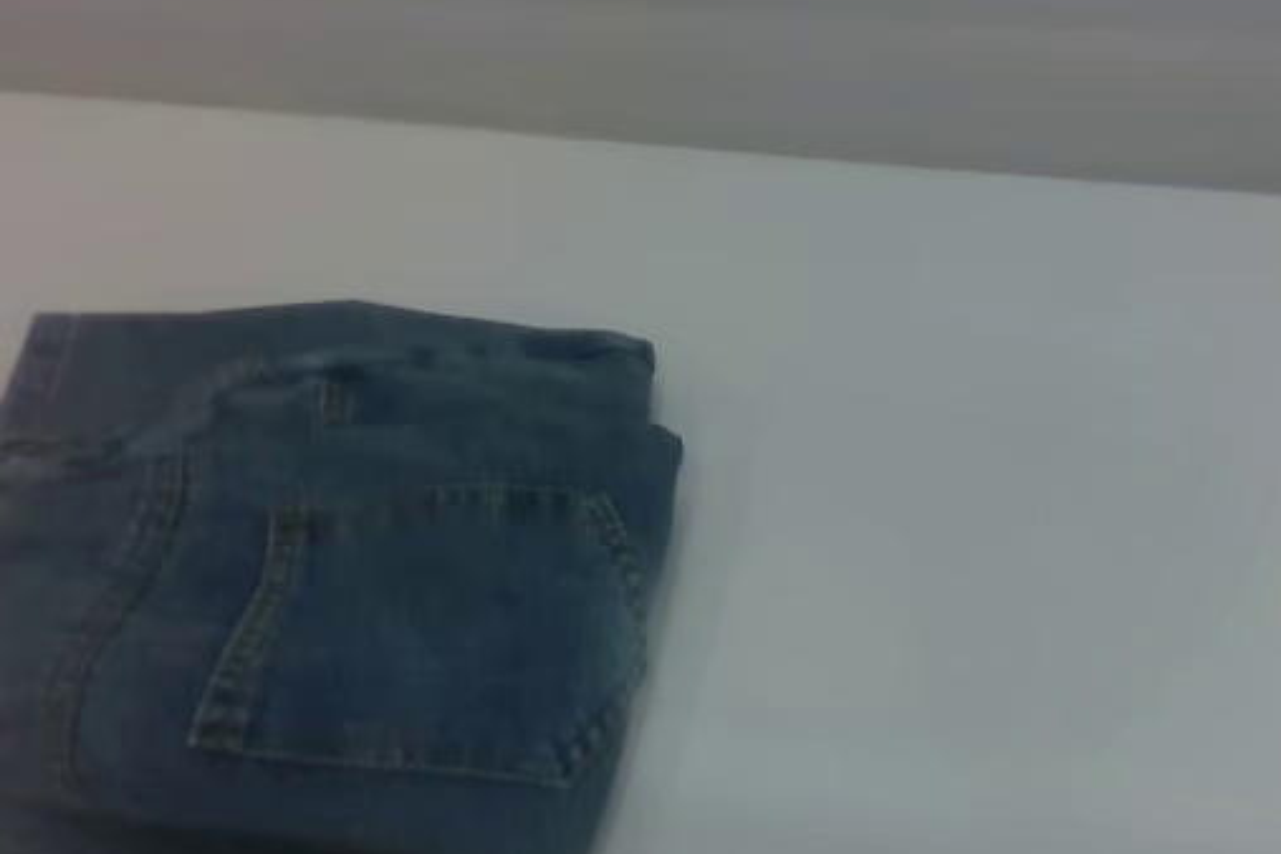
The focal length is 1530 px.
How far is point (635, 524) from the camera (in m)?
0.558
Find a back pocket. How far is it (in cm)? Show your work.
Pixel: (451, 630)
Endpoints: (245, 607), (643, 643)
Size in pixels = sqrt((643 - 245)^2 + (643 - 607)^2) = 400 px
Actual size ≈ 12.9 cm
Distance from the camera = focal length * actual size / size in pixels = 1530 * 12.9 / 400 = 49.3 cm
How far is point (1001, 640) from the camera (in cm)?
56.0
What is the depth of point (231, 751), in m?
0.457
